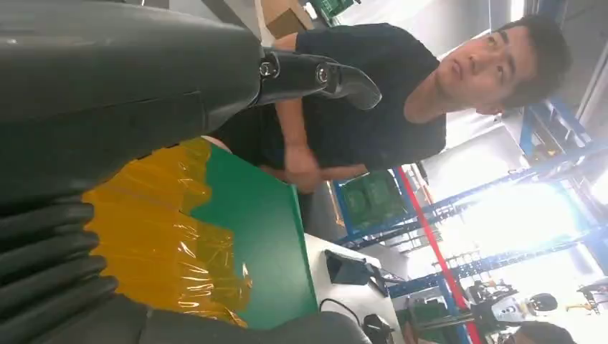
> what is distance of the point at (x=381, y=125) to the camera
(Unit: inches) Answer in a sentence.
Seen from the camera, the point at (x=381, y=125) lies at a depth of 30.1 inches.
> Please report the distance between the lens and the point at (x=140, y=256). (Unit: inches) Answer in a sentence.
The distance from the camera to the point at (x=140, y=256) comes out to 13.2 inches.
> I'd like to know the distance between the point at (x=381, y=125) and the point at (x=140, y=256). (Unit: inches) Answer in a sentence.
The straight-line distance between the point at (x=381, y=125) and the point at (x=140, y=256) is 23.7 inches.
